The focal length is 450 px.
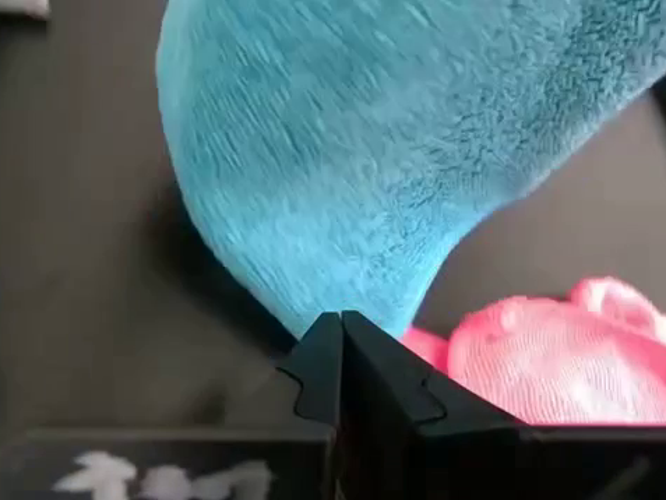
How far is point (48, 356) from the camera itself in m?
0.129

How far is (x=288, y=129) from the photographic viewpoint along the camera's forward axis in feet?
0.371

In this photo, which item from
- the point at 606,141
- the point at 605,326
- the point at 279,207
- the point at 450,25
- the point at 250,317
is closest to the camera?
the point at 450,25

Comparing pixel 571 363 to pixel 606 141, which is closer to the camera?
pixel 571 363

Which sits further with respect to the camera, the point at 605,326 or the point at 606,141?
the point at 606,141

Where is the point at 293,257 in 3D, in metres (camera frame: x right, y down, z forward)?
(-0.012, 0.002, 0.134)

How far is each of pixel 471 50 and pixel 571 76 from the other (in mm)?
20

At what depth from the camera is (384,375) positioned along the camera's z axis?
0.072 m

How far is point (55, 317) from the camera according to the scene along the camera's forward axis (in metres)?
0.134

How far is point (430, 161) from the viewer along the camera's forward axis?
0.111 meters

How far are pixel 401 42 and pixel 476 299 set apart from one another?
154 mm

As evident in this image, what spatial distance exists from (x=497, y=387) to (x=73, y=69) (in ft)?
0.688

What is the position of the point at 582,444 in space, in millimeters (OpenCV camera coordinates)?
(19, 15, 36)

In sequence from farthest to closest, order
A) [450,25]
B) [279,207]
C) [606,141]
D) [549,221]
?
[606,141], [549,221], [279,207], [450,25]

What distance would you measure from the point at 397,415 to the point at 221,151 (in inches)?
3.40

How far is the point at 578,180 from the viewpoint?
312mm

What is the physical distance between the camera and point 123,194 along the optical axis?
6.40 inches

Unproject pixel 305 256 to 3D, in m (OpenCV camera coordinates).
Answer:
(-0.009, 0.002, 0.133)

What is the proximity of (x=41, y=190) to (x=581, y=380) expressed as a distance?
21.6 centimetres

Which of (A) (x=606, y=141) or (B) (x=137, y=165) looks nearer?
(B) (x=137, y=165)

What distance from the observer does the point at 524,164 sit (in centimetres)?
10.8

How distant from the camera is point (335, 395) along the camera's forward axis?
65 millimetres

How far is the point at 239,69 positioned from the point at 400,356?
76 mm
